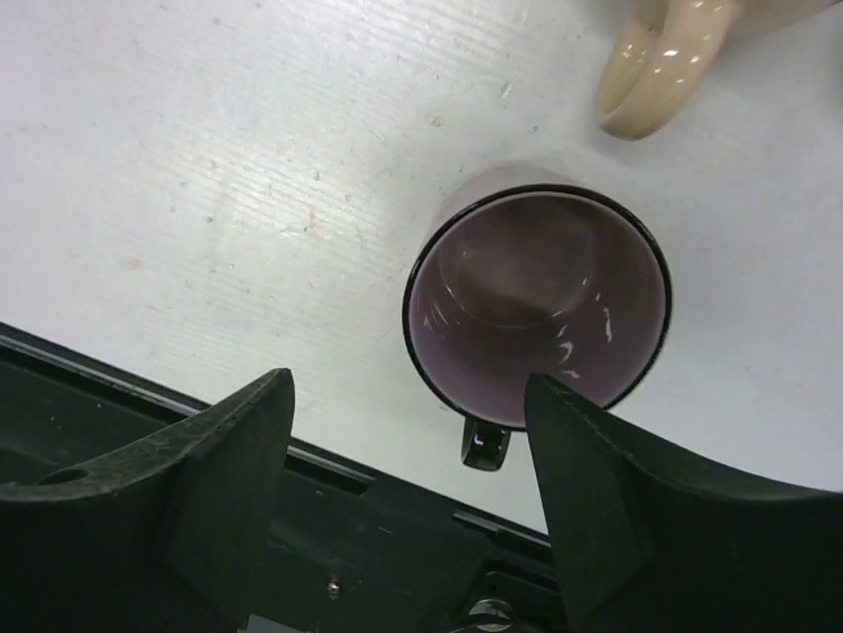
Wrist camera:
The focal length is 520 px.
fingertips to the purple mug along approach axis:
3.5 in
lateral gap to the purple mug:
right 2.3 in
